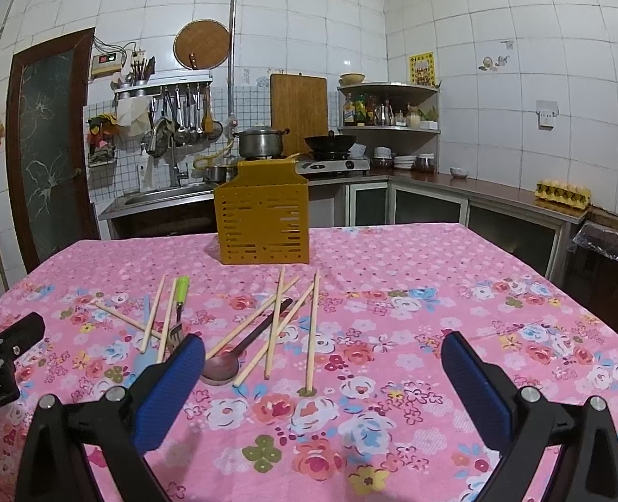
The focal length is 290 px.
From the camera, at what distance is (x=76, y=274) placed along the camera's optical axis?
422mm

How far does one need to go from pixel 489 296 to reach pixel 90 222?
1.90 metres

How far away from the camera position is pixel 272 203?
0.43 metres

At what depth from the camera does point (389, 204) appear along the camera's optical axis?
1.62 m

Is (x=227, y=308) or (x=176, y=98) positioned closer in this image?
(x=227, y=308)

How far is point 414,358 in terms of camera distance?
0.24 metres

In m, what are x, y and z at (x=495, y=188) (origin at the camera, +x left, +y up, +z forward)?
(-0.989, 0.337, 1.263)

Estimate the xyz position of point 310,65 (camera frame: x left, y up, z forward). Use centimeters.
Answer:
(0.0, 131.0, 171.3)

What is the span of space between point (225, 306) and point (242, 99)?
1.64 m

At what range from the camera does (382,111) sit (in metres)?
1.74

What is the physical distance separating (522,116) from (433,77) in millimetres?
756

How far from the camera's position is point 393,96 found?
181.2 cm

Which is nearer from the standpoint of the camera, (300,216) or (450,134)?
(300,216)

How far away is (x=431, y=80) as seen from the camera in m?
1.69

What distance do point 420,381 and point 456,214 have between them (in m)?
1.23

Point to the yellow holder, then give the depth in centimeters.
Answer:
(263, 224), 44.7 centimeters

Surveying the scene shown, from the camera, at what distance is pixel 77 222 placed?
4.299 ft

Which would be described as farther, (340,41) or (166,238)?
(340,41)
